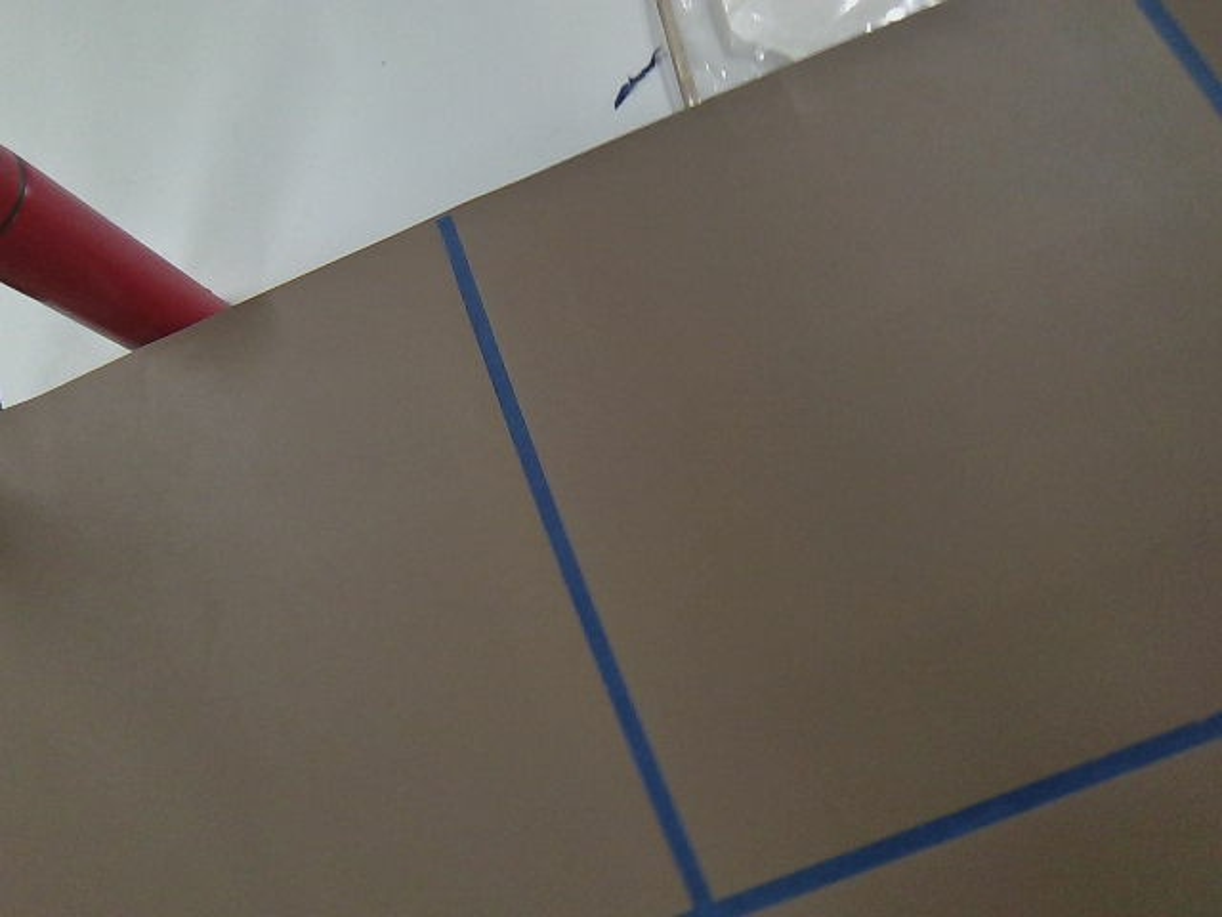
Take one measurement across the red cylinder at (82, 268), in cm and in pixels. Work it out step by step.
Real size ≈ 5.8 cm
Endpoints: (55, 308), (113, 225)
Apparent size = √((113 - 55)² + (308 - 225)²) = 101 px
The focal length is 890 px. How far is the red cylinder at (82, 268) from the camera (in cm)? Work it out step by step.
Distance = focal length × real size / apparent size = 890 × 5.8 / 101 = 51.1 cm
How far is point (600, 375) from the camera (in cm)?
47.8
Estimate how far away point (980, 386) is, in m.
0.439
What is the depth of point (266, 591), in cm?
48.3
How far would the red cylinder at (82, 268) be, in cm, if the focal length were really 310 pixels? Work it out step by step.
Distance = focal length × real size / apparent size = 310 × 5.8 / 101 = 17.8 cm
